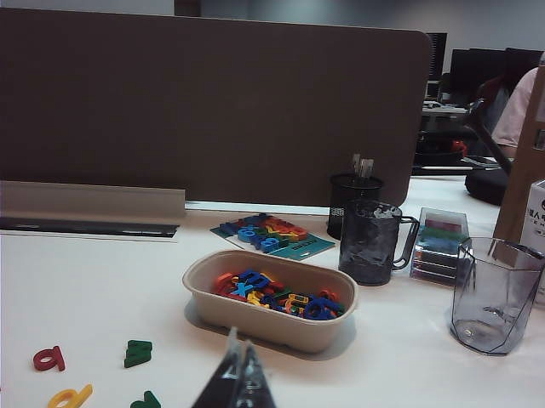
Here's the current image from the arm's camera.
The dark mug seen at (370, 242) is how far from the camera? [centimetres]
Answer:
~49.6 cm
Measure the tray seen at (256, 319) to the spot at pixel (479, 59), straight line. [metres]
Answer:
~4.261 m
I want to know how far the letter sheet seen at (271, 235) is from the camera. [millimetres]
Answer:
~629 mm
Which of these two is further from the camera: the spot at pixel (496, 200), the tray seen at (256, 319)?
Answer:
the spot at pixel (496, 200)
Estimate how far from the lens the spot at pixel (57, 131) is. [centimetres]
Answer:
~69.5 cm
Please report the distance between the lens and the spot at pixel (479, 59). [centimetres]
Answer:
~381.6 cm
